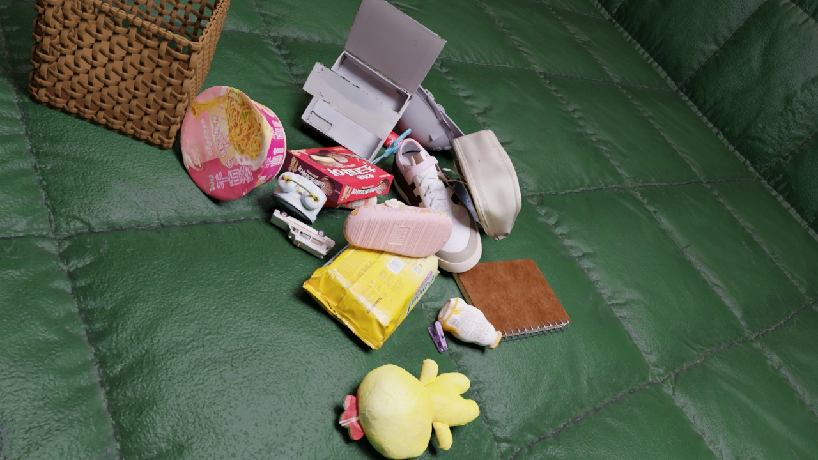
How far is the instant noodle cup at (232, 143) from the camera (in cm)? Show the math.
Opposite edges: (231, 86), (231, 200)
Physical size across the view ~ 18.4 cm
Apparent size = 200 - 86 = 114 px
Focal length ~ 590 px
Depth = focal length * physical size / apparent size = 590 * 18.4 / 114 = 95.2 cm
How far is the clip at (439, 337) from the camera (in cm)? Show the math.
Opposite edges: (434, 322), (446, 350)
Physical size across the view ~ 5.1 cm
Apparent size = sqrt((446 - 434)**2 + (350 - 322)**2) = 30 px
Depth = focal length * physical size / apparent size = 590 * 5.1 / 30 = 100.3 cm
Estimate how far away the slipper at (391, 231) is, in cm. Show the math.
Opposite edges: (345, 218), (449, 238)
Physical size across the view ~ 17.4 cm
Apparent size = sqrt((449 - 345)**2 + (238 - 218)**2) = 106 px
Depth = focal length * physical size / apparent size = 590 * 17.4 / 106 = 96.8 cm
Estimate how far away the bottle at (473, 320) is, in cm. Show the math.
Opposite edges: (442, 308), (499, 343)
Physical size across the view ~ 11.5 cm
Apparent size = sqrt((499 - 442)**2 + (343 - 308)**2) = 67 px
Depth = focal length * physical size / apparent size = 590 * 11.5 / 67 = 101.3 cm
